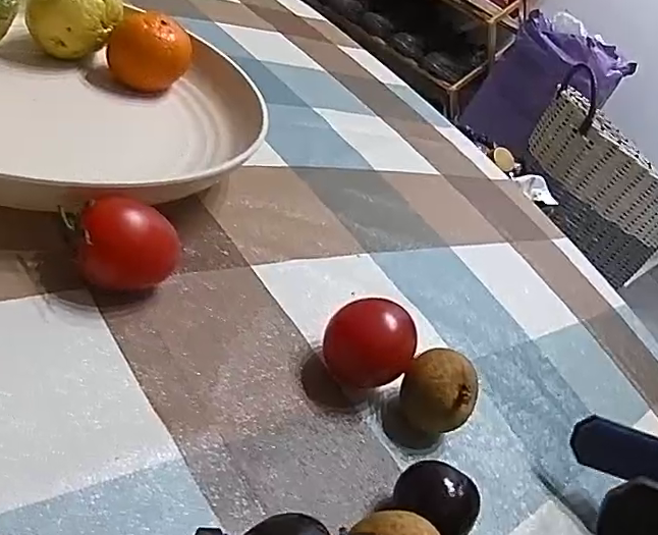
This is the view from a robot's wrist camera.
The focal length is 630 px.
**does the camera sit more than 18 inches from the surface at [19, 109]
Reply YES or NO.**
NO

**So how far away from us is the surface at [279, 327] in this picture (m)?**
Around 0.21 meters.

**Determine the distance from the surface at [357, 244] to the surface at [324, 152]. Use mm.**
roughly 81 millimeters

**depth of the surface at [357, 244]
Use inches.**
Roughly 11 inches.

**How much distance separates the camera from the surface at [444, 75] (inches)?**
It's 62 inches away.

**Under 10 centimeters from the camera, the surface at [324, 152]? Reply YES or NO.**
NO

